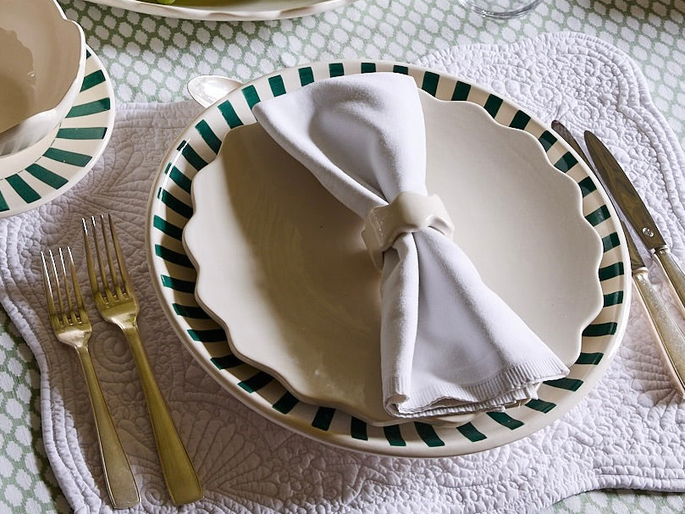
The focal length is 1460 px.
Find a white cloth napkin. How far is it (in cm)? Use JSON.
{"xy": [418, 262], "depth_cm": 83.3}
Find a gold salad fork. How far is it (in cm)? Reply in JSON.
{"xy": [124, 317], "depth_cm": 87.8}
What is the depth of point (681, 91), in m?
1.046
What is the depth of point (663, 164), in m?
0.982
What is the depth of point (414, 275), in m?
0.825
